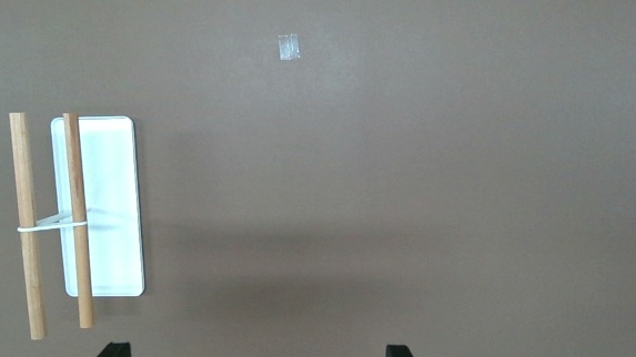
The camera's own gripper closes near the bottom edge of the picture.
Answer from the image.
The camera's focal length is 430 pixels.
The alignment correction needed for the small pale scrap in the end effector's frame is 10 mm right and 214 mm up.
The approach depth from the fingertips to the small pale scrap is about 392 mm.
